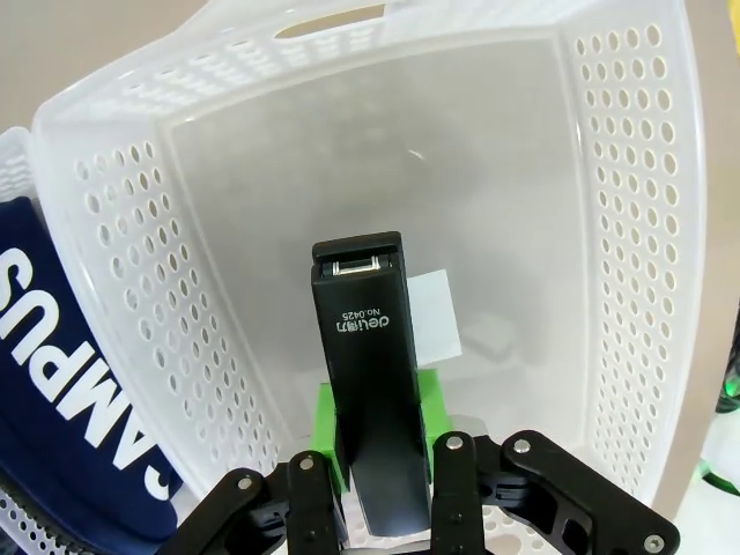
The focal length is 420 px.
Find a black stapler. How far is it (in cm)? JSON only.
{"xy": [372, 382], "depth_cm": 13.1}
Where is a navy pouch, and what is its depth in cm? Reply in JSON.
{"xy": [64, 416], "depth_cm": 15.5}
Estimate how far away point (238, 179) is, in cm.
17.3
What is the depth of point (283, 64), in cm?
14.3
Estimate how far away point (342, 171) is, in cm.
17.8
